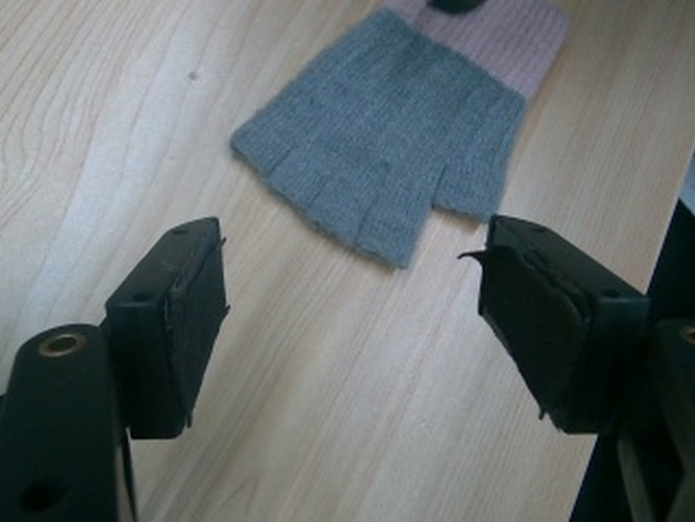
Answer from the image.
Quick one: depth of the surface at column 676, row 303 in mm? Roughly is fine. Roughly 237 mm
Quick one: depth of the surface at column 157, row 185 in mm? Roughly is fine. Roughly 196 mm
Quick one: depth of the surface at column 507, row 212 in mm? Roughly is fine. Roughly 224 mm
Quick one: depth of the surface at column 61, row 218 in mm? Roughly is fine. Roughly 185 mm
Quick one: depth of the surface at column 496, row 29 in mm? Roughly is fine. Roughly 245 mm
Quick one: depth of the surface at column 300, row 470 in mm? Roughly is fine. Roughly 184 mm
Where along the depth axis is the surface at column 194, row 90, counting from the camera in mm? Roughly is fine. Roughly 208 mm
